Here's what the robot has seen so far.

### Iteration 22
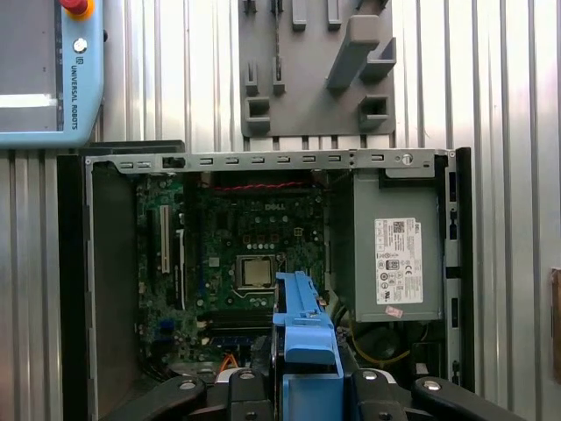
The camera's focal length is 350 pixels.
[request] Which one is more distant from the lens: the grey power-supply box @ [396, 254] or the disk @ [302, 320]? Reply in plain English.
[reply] The grey power-supply box is the farther one.

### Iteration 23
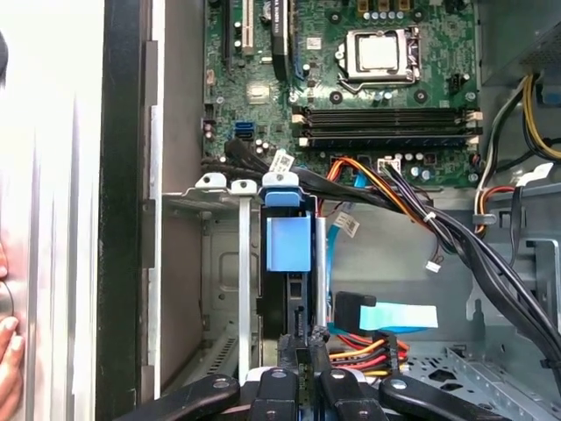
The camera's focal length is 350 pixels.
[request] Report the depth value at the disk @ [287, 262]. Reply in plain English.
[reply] The camera is 6.5 inches from the disk @ [287, 262].

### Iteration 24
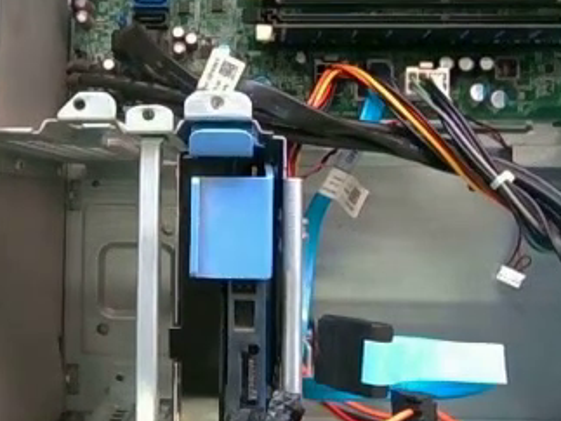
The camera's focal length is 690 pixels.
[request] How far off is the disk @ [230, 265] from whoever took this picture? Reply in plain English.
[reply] It's about 6.9 inches away.
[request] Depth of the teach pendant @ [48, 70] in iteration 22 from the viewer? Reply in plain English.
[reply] Roughly 17.0 inches.
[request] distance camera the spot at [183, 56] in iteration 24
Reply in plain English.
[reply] Maybe 12.2 inches.

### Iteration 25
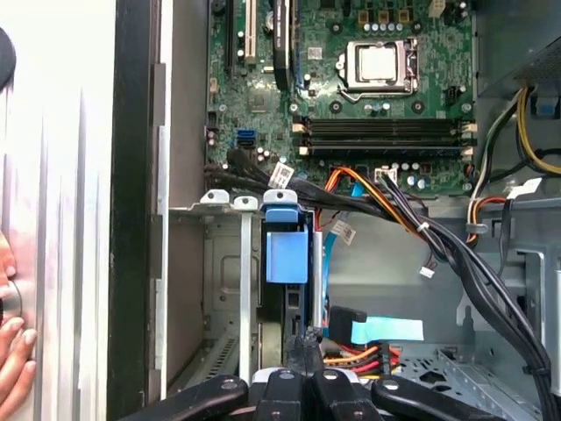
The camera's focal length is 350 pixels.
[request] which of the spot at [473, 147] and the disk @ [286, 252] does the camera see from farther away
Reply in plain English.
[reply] The spot at [473, 147] is the farther one.
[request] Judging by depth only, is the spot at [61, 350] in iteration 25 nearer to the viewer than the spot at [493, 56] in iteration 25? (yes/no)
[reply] no
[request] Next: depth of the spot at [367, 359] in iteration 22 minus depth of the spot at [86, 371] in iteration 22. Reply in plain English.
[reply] The spot at [367, 359] in iteration 22 sits 4.8 inches further back.
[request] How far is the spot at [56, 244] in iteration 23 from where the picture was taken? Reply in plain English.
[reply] Around 13.3 inches.
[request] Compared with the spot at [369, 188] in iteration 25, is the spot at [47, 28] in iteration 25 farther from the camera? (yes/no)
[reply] yes
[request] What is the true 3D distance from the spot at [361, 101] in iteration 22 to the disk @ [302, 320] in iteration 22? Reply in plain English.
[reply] 14.3 inches or so.
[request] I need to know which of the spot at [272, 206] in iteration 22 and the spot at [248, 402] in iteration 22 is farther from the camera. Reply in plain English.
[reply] The spot at [272, 206] in iteration 22, by depth.
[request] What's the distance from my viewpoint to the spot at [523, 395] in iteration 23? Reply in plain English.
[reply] Estimated at 9.1 inches.
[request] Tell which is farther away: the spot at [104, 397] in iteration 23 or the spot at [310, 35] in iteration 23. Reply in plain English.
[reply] That's the spot at [310, 35] in iteration 23.
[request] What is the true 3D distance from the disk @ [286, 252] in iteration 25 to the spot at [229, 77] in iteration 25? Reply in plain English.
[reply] Somewhere around 8.4 inches.
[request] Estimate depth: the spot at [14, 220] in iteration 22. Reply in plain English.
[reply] About 18.3 inches from the camera.
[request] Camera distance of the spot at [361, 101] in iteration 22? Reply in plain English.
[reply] About 17.5 inches.
